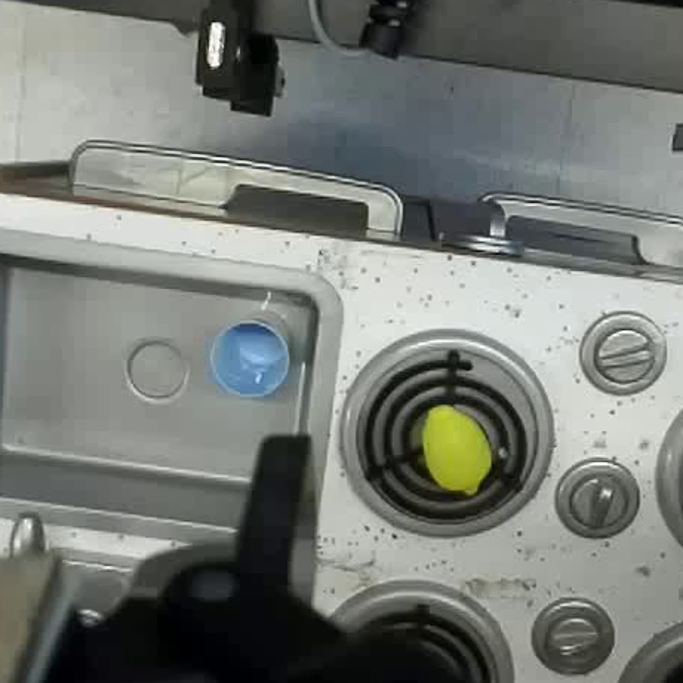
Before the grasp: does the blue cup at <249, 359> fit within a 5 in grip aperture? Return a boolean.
True
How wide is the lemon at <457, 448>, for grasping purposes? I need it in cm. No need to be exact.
5
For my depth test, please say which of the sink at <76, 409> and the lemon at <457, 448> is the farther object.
sink
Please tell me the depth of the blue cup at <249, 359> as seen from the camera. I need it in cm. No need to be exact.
67
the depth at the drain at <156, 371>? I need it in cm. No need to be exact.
74
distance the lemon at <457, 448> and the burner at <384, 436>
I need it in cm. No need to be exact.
5
